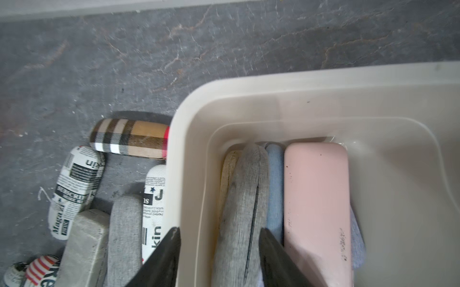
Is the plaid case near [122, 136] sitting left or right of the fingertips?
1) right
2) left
2
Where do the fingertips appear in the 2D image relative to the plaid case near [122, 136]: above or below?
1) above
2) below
2
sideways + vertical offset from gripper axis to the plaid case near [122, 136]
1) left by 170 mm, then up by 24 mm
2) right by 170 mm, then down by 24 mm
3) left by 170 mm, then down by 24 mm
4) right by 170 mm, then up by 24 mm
3
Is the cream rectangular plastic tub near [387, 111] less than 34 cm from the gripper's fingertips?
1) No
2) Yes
2
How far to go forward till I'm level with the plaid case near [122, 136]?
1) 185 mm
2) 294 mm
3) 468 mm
1
